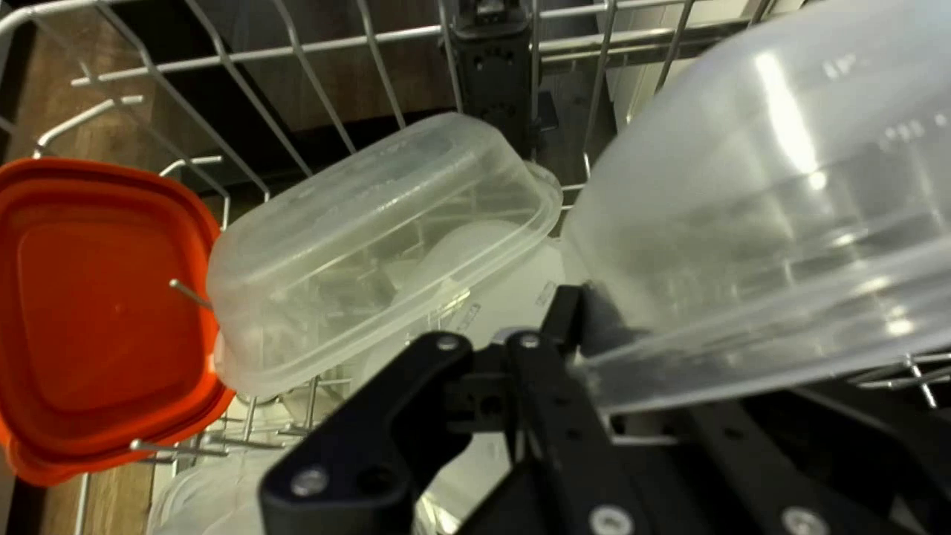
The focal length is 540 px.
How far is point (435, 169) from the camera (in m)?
0.276
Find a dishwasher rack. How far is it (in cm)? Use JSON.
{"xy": [612, 49], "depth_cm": 33.4}
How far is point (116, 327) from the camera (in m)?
0.316
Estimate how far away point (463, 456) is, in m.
0.122
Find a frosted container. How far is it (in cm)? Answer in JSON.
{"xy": [315, 257], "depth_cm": 26.0}
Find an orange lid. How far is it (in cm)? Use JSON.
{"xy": [107, 229], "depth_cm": 31.6}
